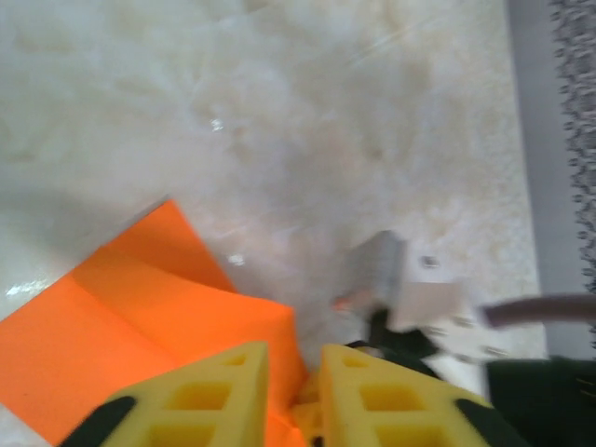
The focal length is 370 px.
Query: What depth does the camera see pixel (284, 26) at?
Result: 233 millimetres
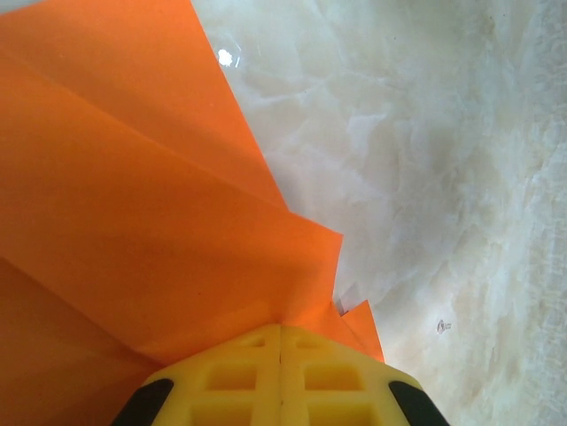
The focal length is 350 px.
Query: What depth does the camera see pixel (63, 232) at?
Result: 63 millimetres
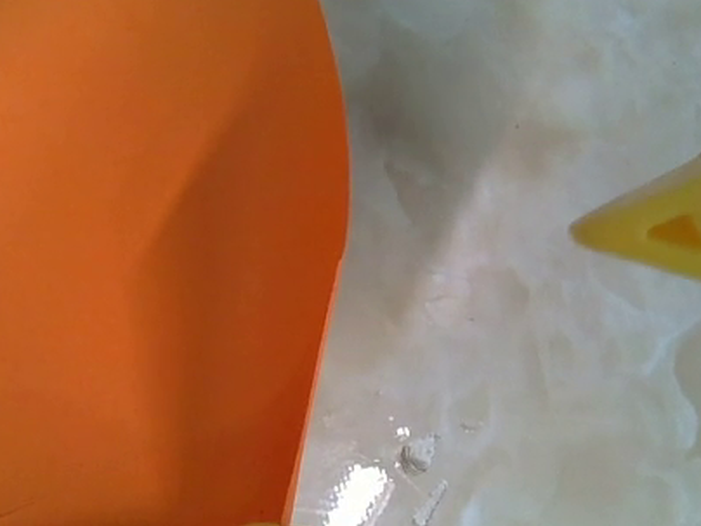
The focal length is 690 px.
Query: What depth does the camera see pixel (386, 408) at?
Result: 132 millimetres
